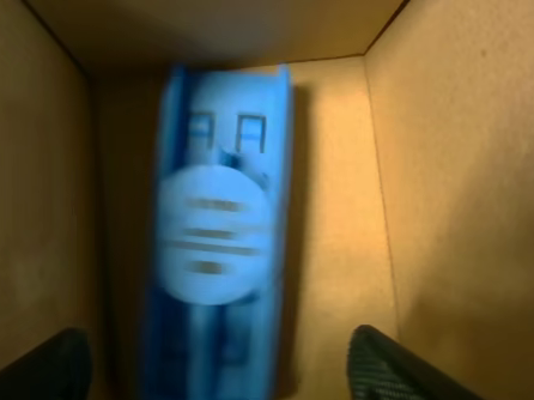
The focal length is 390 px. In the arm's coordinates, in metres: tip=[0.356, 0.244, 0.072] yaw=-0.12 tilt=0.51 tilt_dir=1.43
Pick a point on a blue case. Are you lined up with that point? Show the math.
Blue case: at (212, 321)
Where the gripper would land: (216, 314)
Offset right in the image ≈ -0.002 m
Offset up in the image ≈ -0.002 m
Image right, in the arm's axes = (cos(yaw), sin(yaw)) = (cos(-0.12), sin(-0.12)) = (0.993, -0.120)
Image up, in the arm's axes = (-sin(yaw), cos(yaw)) = (0.120, 0.993)
Move = offset right · image right + offset up · image up = -0.002 · (0.993, -0.120) + (-0.002) · (0.120, 0.993) = (-0.002, -0.002) m
New position = tip + move = (0.356, 0.244) + (-0.002, -0.002) = (0.354, 0.242) m
Distance to move = √((-0.002)² + (-0.002)²) = 0.003 m
Lined up (within 0.02 m)? 0.003 < 0.02, so yes
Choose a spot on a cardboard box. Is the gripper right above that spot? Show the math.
Cardboard box: at (445, 222)
Where the gripper would land: (216, 314)
Offset right in the image ≈ 0.080 m
Offset up in the image ≈ 0.036 m
Image right, in the arm's axes = (cos(yaw), sin(yaw)) = (cos(-0.12), sin(-0.12)) = (0.993, -0.120)
Image up, in the arm's axes = (-sin(yaw), cos(yaw)) = (0.120, 0.993)
Move = offset right · image right + offset up · image up = 0.080 · (0.993, -0.120) + 0.036 · (0.120, 0.993) = (0.084, 0.026) m
New position = tip + move = (0.356, 0.244) + (0.084, 0.026) = (0.440, 0.270) m
Distance to move = √(0.084² + 0.026²) = 0.088 m
Lined up (within 0.02 m)? 0.088 ≥ 0.02, so no
